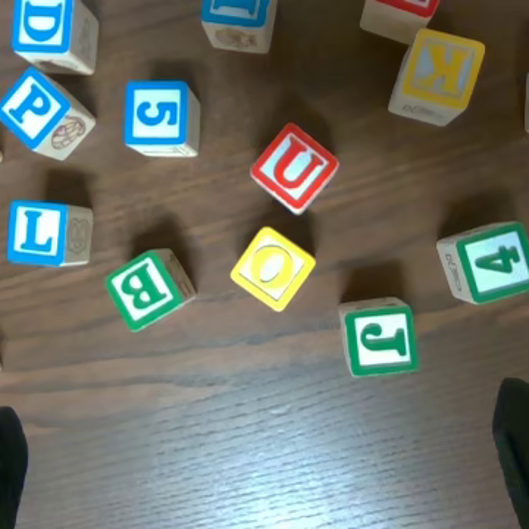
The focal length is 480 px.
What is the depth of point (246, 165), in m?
0.25
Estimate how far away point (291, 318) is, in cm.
25.1
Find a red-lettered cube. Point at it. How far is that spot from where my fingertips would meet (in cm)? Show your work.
Where the fingertips would meet: at (242, 437), depth ≈ 9.5 cm
Red-lettered cube: at (296, 168), depth ≈ 21.8 cm
Forward = object depth − fingertip depth = 21.8 − 9.5 = 12.3 cm
Right of the fingertips ≈ 2.4 cm
Down from the fingertips ≈ -7.8 cm
Straight-line distance = √(forward² + right² + down²) = √(12.3² + 2.4² + (-7.8)²) = 14.8 cm
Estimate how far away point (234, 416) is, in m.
0.26
